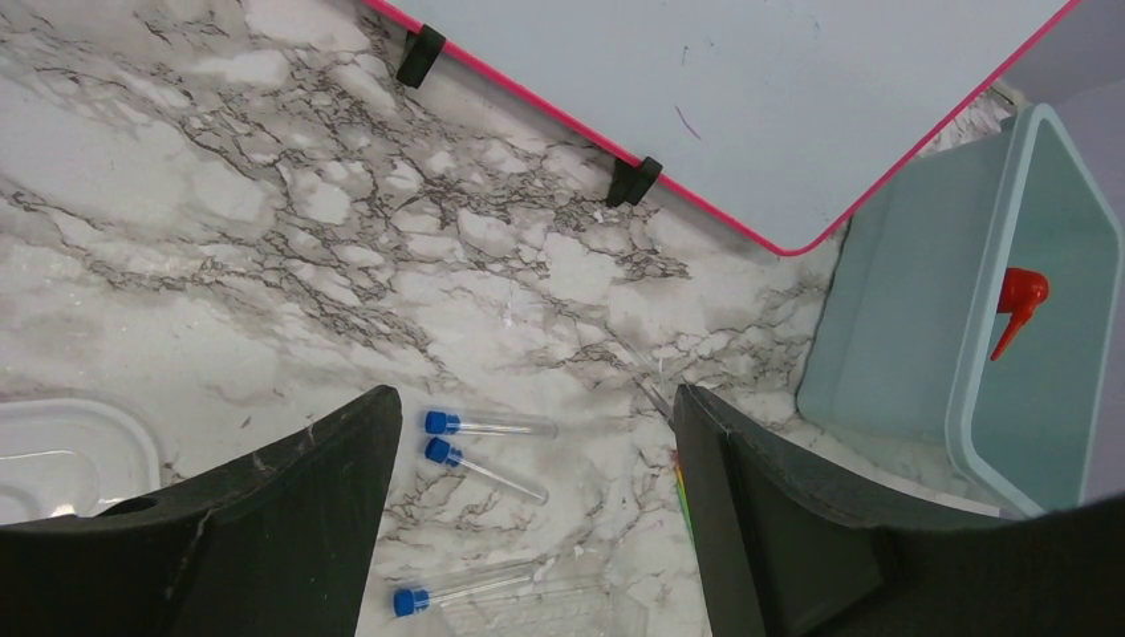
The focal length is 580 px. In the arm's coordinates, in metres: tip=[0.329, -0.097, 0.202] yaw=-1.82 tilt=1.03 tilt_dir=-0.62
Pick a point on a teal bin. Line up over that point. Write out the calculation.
Teal bin: at (990, 206)
Spot straight below the gripper: (368, 377)
Offset right in the picture ≈ 0.401 m
Offset up in the picture ≈ 0.121 m
Picture right, in the arm's axes = (cos(yaw), sin(yaw)) = (cos(-1.82), sin(-1.82)) = (-0.247, -0.969)
Picture up, in the arm's axes = (-sin(yaw), cos(yaw)) = (0.969, -0.247)
Move = offset right × picture right + offset up × picture up = 0.401 × (-0.247, -0.969) + 0.121 × (0.969, -0.247) = (0.018, -0.418) m
New position = tip + move = (0.329, -0.097) + (0.018, -0.418) = (0.347, -0.515) m
Distance to move = √(0.018² + (-0.418)²) = 0.418 m
Lined up to begin with (within 0.02 m)? 0.418 ≥ 0.02, so no
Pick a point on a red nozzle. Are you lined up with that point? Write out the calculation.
Red nozzle: at (1024, 291)
Spot straight below the gripper: (368, 377)
Offset right in the picture ≈ 0.418 m
Offset up in the picture ≈ 0.058 m
Picture right, in the arm's axes = (cos(yaw), sin(yaw)) = (cos(-1.82), sin(-1.82)) = (-0.247, -0.969)
Picture up, in the arm's axes = (-sin(yaw), cos(yaw)) = (0.969, -0.247)
Move = offset right × picture right + offset up × picture up = 0.418 × (-0.247, -0.969) + 0.058 × (0.969, -0.247) = (-0.047, -0.419) m
New position = tip + move = (0.329, -0.097) + (-0.047, -0.419) = (0.282, -0.516) m
Distance to move = √((-0.047)² + (-0.419)²) = 0.422 m
Lined up (within 0.02 m)? 0.422 ≥ 0.02, so no
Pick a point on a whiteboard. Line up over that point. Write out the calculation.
Whiteboard: at (779, 96)
Spot straight below the gripper: (368, 377)
Offset right in the picture ≈ 0.218 m
Offset up in the picture ≈ 0.171 m
Picture right, in the arm's axes = (cos(yaw), sin(yaw)) = (cos(-1.82), sin(-1.82)) = (-0.247, -0.969)
Picture up, in the arm's axes = (-sin(yaw), cos(yaw)) = (0.969, -0.247)
Move = offset right × picture right + offset up × picture up = 0.218 × (-0.247, -0.969) + 0.171 × (0.969, -0.247) = (0.112, -0.253) m
New position = tip + move = (0.329, -0.097) + (0.112, -0.253) = (0.441, -0.350) m
Distance to move = √(0.112² + (-0.253)²) = 0.277 m
Lined up to begin with (within 0.02 m)? 0.277 ≥ 0.02, so no
